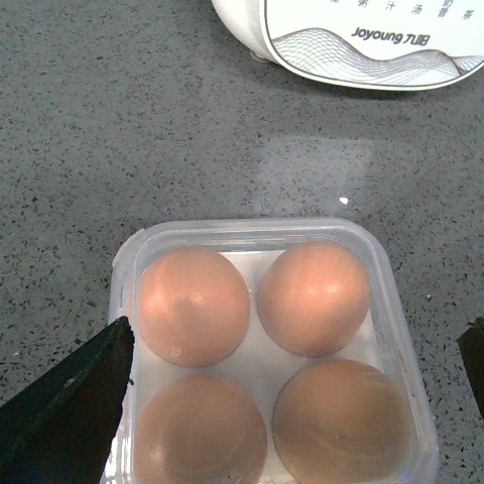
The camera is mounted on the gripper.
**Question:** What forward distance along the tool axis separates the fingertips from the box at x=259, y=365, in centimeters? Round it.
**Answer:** 3cm

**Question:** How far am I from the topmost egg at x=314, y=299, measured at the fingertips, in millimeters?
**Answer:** 40mm

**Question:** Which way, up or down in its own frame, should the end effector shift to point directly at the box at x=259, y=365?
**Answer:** down

